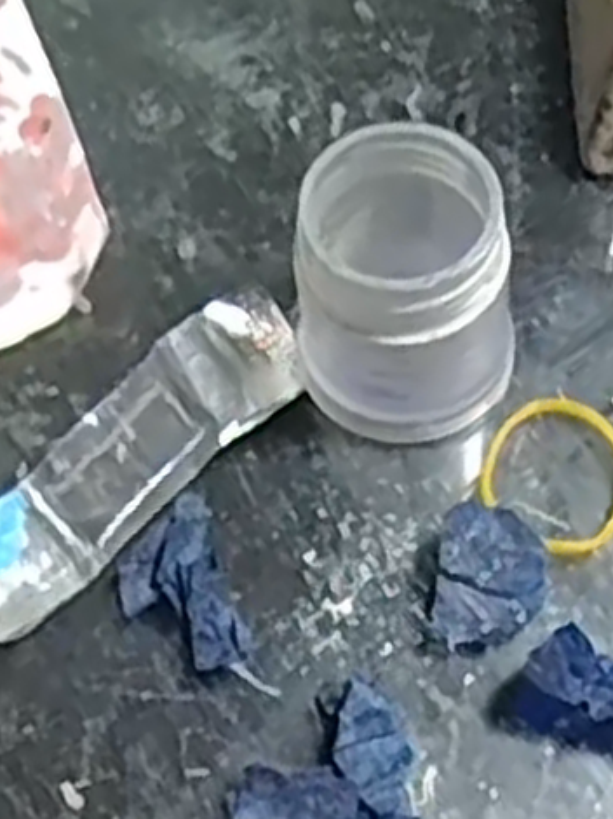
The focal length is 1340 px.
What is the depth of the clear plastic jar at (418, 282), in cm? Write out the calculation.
Opposite edges: (404, 122), (404, 443)
Actual span ≈ 6.2 cm
Span in pixels = 443 - 122 = 321 px
Distance from the camera = focal length * actual span / span in pixels = 1340 * 6.2 / 321 = 25.9 cm
